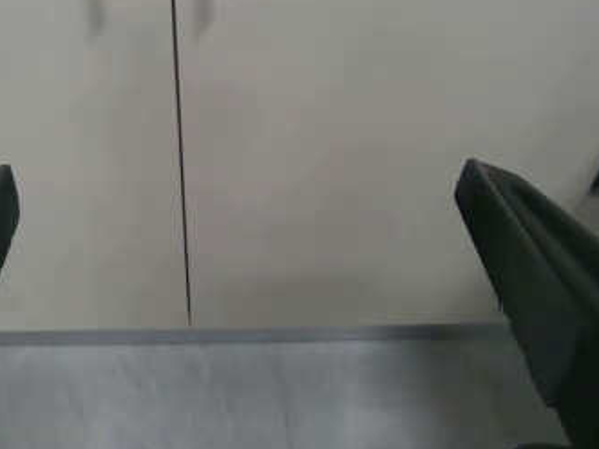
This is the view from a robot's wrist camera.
camera-to-cabinet doors near (346, 113) distance (metres): 0.557
point (82, 285) z-depth (metres): 0.678
point (11, 417) distance from lens (metres): 0.775
which farther point (536, 26) vs point (424, 399): point (424, 399)
